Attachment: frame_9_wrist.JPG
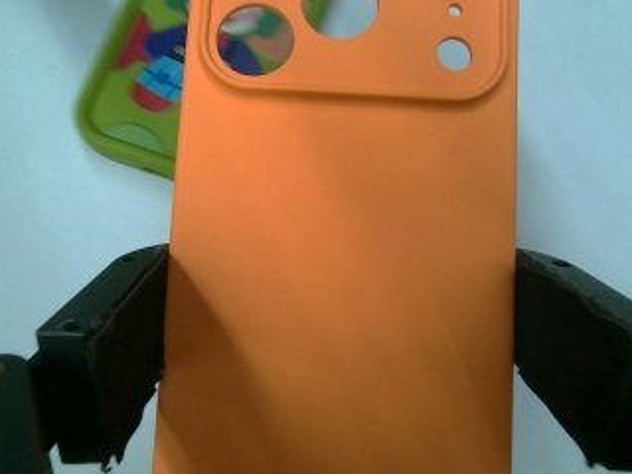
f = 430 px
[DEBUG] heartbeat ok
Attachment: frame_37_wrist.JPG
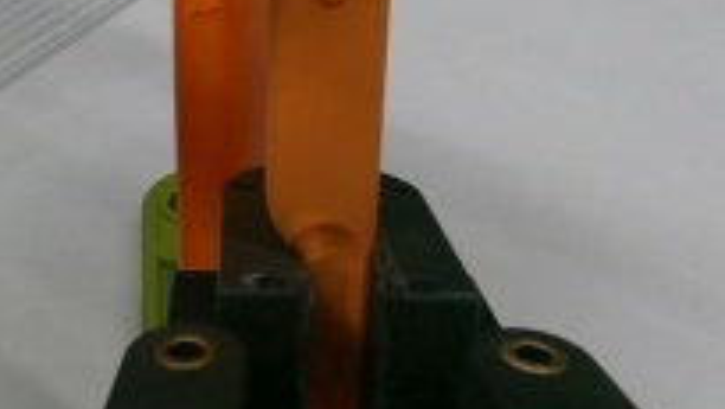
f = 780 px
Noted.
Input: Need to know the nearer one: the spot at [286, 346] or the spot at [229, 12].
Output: the spot at [286, 346]
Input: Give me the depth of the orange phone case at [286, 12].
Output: ~73 mm
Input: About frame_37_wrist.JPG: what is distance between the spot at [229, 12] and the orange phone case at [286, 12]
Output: ~40 mm
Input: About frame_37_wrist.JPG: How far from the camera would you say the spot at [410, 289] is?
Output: ~75 mm
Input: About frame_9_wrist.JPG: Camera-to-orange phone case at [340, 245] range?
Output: ~81 mm
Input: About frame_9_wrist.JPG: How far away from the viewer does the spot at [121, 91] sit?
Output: ~159 mm
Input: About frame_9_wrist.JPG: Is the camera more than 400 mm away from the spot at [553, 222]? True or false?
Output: false
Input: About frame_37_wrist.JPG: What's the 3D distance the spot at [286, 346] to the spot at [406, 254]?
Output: ~16 mm
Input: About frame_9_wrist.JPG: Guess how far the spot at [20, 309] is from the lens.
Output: ~155 mm
